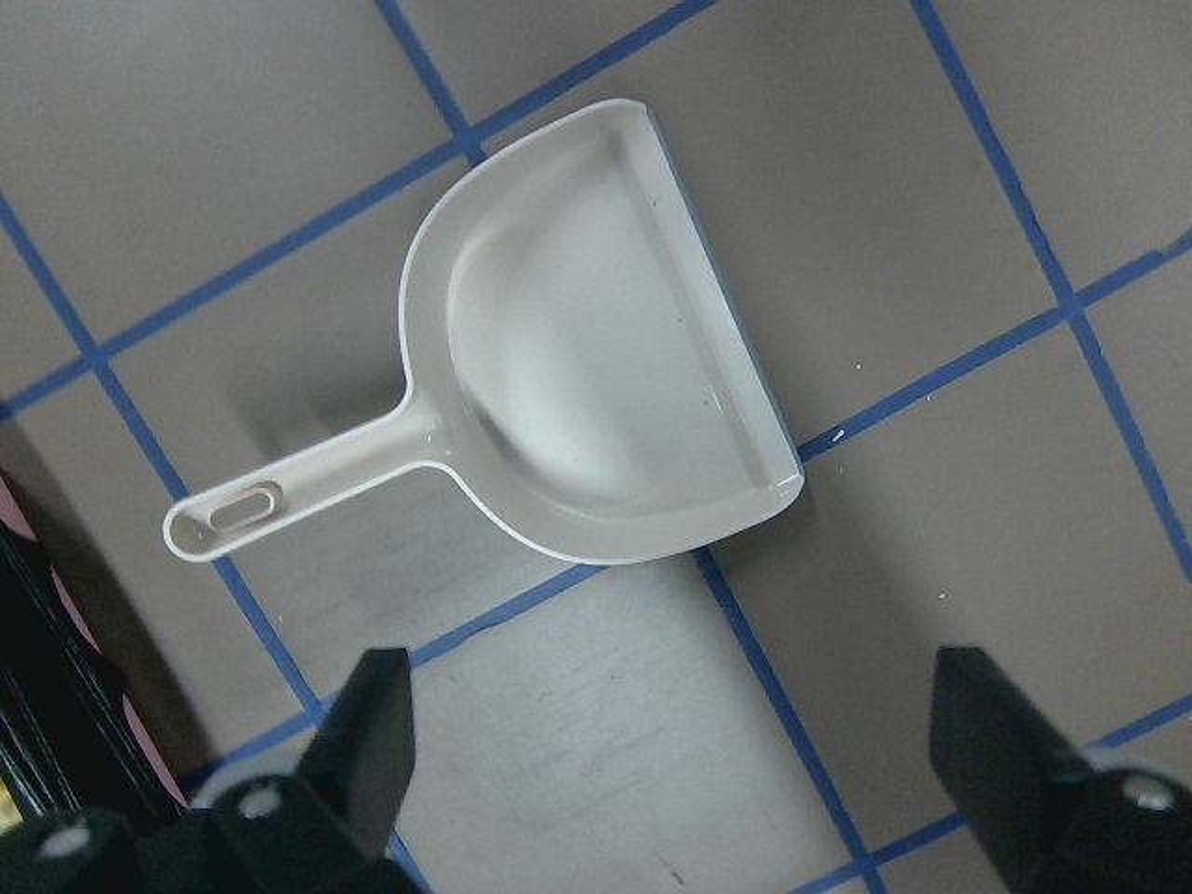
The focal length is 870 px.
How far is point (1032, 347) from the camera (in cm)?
47.5
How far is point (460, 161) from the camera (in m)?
0.462
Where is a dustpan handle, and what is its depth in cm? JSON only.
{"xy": [205, 526], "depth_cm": 40.0}
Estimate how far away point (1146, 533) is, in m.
0.488
